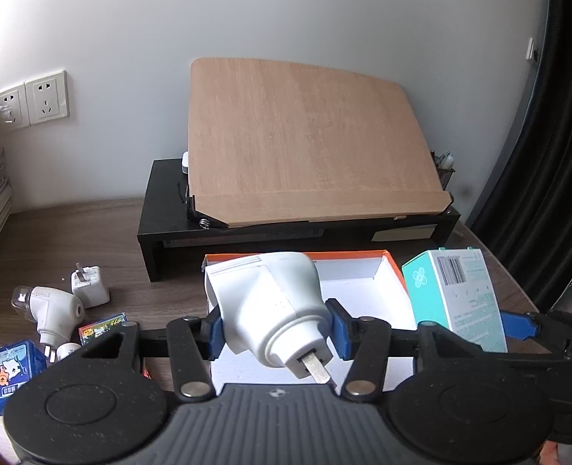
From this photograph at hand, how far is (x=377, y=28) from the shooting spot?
381mm

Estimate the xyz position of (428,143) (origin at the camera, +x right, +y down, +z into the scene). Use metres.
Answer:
(0.335, -0.210, 0.576)

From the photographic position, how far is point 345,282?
354mm

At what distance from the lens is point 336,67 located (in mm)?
419

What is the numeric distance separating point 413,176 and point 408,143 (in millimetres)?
64

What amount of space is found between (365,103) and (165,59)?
321 millimetres

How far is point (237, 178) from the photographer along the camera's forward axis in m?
0.313

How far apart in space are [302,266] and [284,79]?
34.4 cm

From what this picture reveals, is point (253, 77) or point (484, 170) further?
point (484, 170)

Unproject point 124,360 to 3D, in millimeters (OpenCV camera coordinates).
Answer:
(-47, 37, 66)

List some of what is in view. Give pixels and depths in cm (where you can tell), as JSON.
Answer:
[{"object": "tilted wooden board", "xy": [299, 142], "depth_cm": 35.0}, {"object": "black riser shelf", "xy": [160, 225], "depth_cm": 28.4}, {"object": "little colourful pack", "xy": [102, 327]}, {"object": "open orange-edged box", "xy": [356, 286], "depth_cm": 35.2}, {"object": "worktop", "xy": [93, 240], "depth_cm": 34.9}, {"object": "clear bulb", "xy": [50, 312]}]

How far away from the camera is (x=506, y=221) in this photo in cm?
68.5

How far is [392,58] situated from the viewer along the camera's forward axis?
42.6cm

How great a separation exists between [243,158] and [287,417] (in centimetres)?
30.5

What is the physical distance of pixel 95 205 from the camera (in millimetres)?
414

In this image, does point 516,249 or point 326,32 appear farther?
point 516,249

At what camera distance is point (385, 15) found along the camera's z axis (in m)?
0.366

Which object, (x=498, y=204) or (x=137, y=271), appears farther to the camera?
(x=498, y=204)
